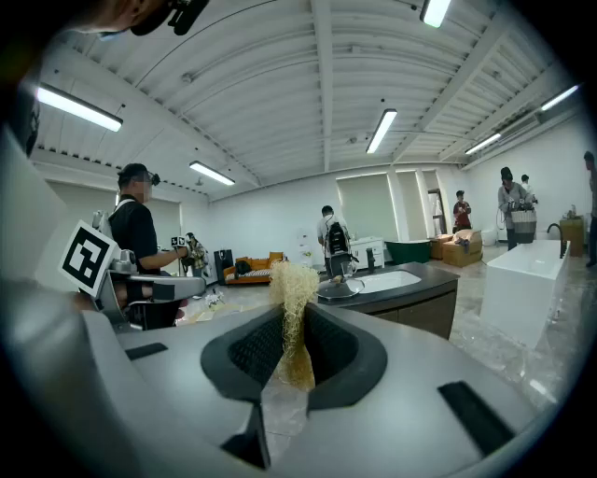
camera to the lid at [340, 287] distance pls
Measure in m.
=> Somewhere near 0.790m.
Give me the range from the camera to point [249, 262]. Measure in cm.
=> Maybe 379.3cm.
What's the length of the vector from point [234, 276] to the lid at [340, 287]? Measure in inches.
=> 128.6in or so.
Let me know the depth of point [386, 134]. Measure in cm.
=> Its depth is about 222.6cm.
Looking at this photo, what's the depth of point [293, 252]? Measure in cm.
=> Approximately 376.3cm.
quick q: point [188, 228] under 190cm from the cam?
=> No
